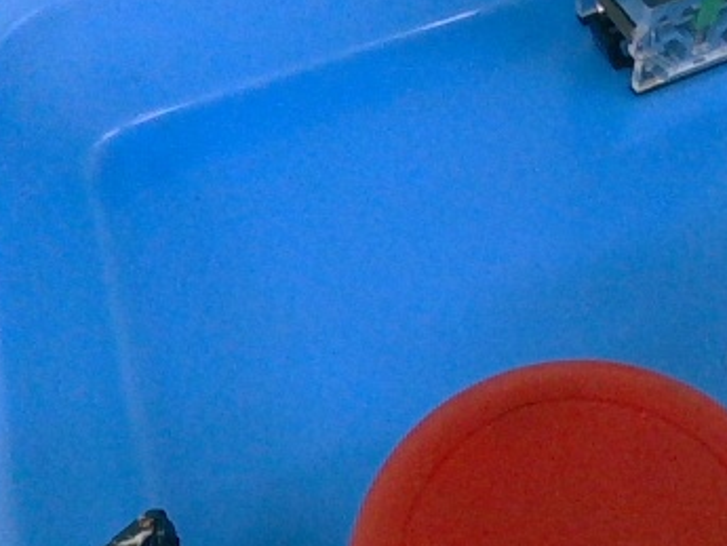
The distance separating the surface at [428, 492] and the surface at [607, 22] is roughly 143 mm.
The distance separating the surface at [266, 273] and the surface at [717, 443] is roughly 118 mm.
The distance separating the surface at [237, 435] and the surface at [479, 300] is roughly 52 mm.
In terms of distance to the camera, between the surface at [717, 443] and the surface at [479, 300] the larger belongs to the surface at [479, 300].
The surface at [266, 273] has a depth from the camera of 174 mm.
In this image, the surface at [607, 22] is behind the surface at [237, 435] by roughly 28 mm.
